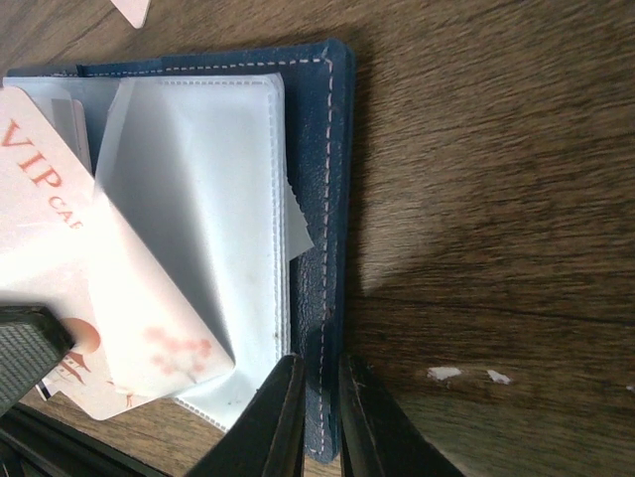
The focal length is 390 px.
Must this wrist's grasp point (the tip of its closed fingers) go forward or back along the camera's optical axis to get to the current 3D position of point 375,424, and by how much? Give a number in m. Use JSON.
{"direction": "back", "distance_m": 0.033}

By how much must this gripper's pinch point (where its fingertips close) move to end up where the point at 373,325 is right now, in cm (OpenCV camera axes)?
(1.2, -1.4, -0.5)

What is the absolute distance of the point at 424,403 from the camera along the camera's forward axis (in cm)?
8.8

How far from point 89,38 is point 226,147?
0.269ft

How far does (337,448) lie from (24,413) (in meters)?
0.316

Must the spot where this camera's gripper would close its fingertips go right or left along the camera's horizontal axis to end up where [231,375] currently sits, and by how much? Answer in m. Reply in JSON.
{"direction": "left", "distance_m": 0.025}

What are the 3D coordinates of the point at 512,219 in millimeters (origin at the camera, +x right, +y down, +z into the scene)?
(35, -3, 68)

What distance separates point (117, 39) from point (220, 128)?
64 millimetres

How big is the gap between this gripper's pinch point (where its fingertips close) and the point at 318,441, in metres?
0.020

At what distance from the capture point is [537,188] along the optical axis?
0.065 metres

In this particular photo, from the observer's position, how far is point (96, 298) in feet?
0.335

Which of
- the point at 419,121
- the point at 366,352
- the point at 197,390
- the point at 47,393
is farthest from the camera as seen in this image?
the point at 47,393

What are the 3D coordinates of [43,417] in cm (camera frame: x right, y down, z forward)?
(-19.0, 12.5, 26.7)

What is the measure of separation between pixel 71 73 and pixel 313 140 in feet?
0.332

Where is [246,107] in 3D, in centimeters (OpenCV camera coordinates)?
(-1.4, -2.7, 8.1)

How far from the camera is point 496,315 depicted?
0.242ft

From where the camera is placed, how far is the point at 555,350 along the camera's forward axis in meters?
0.069

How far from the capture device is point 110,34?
12.0 cm

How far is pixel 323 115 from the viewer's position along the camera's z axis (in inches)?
3.07

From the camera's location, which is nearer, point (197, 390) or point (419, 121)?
point (419, 121)

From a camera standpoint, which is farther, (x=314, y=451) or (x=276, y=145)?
(x=314, y=451)

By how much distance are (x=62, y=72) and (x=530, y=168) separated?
15.2 centimetres

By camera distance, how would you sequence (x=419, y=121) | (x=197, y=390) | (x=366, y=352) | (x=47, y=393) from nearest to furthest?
(x=419, y=121)
(x=366, y=352)
(x=197, y=390)
(x=47, y=393)

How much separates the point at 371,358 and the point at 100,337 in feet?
0.248

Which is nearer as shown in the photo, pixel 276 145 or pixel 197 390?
pixel 276 145

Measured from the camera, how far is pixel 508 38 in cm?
6.2

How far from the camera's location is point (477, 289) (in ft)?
0.245
